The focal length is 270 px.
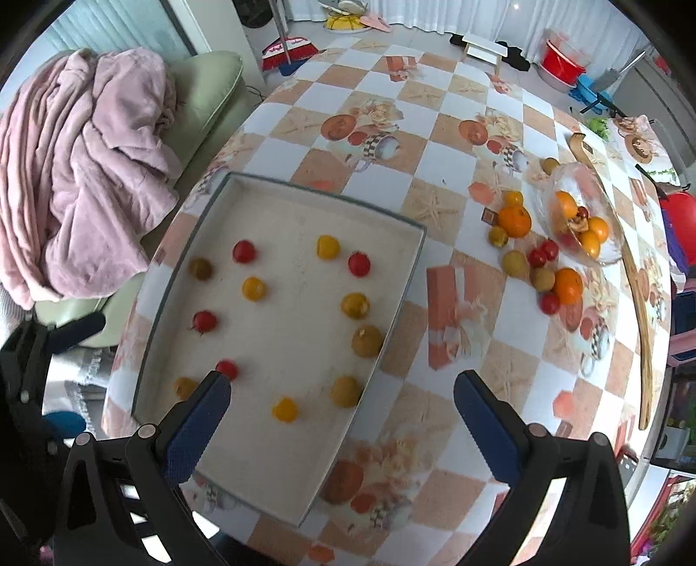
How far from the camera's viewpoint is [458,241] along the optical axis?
0.242 m

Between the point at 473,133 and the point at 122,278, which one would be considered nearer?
the point at 473,133

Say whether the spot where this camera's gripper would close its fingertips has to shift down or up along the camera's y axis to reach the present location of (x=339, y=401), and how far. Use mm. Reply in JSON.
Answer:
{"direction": "down", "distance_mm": 47}

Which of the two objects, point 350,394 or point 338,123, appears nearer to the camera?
point 350,394

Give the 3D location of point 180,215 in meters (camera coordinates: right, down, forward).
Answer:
(-0.198, -0.101, 0.275)

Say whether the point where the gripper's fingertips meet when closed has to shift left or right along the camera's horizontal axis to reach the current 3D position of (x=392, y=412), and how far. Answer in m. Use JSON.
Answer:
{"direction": "right", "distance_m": 0.044}

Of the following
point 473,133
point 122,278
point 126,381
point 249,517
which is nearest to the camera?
point 249,517

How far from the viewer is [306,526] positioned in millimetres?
198

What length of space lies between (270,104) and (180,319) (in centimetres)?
31.2

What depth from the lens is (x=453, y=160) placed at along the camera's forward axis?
263 millimetres

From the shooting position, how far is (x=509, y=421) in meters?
0.067

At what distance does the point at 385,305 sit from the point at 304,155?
19.8 cm

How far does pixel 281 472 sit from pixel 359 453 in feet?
0.254

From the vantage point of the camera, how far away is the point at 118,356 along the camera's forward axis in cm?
24.8

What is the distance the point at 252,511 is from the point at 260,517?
11 mm

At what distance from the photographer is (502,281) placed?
0.230 metres

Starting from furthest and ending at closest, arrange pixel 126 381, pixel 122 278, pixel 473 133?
1. pixel 122 278
2. pixel 473 133
3. pixel 126 381

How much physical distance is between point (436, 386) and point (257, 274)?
196 mm

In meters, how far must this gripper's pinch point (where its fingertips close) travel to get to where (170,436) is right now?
0.087

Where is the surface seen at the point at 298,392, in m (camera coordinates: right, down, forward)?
(-0.038, 0.084, 0.225)

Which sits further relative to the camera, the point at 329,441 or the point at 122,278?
the point at 122,278

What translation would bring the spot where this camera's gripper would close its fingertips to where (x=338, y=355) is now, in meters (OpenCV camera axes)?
(-0.004, 0.013, 0.099)

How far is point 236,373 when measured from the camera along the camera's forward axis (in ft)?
0.749

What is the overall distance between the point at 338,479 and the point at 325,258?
0.677ft

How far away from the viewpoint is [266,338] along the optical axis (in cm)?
23.7

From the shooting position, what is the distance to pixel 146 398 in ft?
0.727

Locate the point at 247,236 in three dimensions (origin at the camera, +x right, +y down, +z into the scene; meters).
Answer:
(-0.097, -0.063, 0.260)
